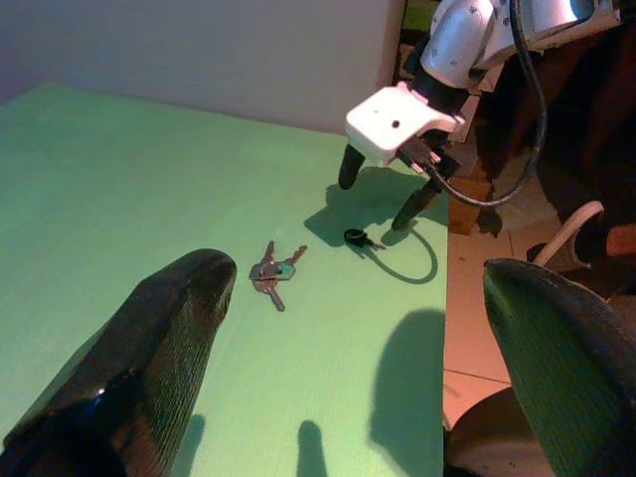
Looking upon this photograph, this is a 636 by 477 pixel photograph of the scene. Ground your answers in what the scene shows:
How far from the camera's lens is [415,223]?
42.8 cm

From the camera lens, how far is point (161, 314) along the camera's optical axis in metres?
0.07

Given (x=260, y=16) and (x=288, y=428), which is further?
(x=260, y=16)

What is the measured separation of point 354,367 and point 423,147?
172 mm

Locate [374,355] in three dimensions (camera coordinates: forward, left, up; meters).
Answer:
(0.315, -0.040, -0.089)

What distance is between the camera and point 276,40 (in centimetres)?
47.2

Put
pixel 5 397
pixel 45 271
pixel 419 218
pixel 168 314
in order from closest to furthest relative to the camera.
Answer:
pixel 168 314
pixel 5 397
pixel 45 271
pixel 419 218

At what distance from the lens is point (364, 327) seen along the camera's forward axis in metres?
0.33

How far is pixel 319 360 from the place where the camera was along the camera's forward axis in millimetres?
306

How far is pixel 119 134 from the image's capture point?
0.50m

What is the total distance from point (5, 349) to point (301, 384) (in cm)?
21.6

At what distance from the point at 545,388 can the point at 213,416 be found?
243mm

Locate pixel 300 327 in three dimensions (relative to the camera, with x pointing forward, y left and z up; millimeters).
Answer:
(325, 17, -70)

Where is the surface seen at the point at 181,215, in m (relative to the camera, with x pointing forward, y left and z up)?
(0.405, 0.141, 0.025)

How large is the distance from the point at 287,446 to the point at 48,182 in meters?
0.37

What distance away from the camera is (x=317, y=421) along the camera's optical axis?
275 millimetres

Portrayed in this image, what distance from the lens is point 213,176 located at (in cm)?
45.4

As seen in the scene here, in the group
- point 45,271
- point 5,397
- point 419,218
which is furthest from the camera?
point 419,218

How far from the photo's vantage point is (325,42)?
0.47 m

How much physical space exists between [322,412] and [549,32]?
295mm

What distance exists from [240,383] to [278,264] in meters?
0.11

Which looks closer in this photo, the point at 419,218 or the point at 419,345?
the point at 419,345

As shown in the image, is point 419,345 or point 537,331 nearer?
point 537,331
